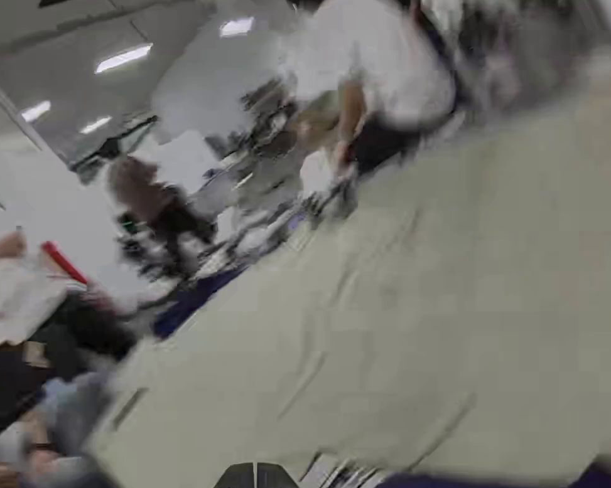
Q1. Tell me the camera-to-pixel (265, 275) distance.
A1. About 105 cm from the camera.

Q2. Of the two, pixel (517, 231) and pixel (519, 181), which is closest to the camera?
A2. Pixel (517, 231).

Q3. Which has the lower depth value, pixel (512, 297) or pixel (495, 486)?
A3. Pixel (495, 486), it seems.

